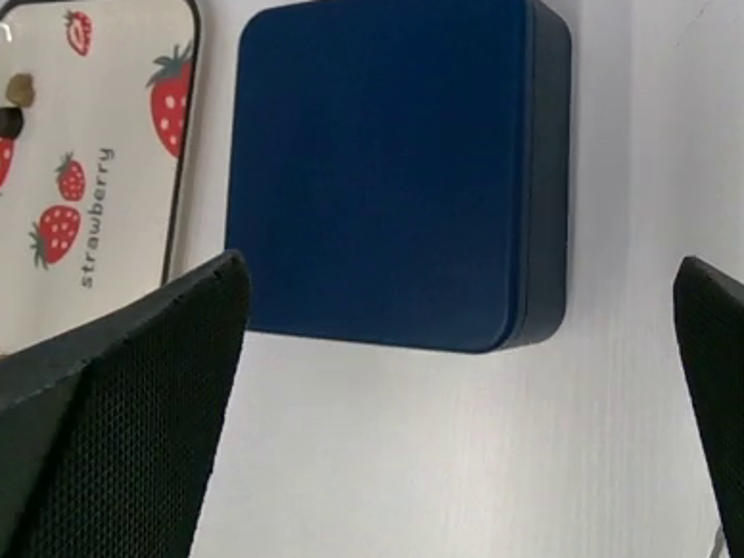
> How far is the blue lid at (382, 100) from where the fingertips are? Use centimeters. Return JSON.
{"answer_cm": 24.2}
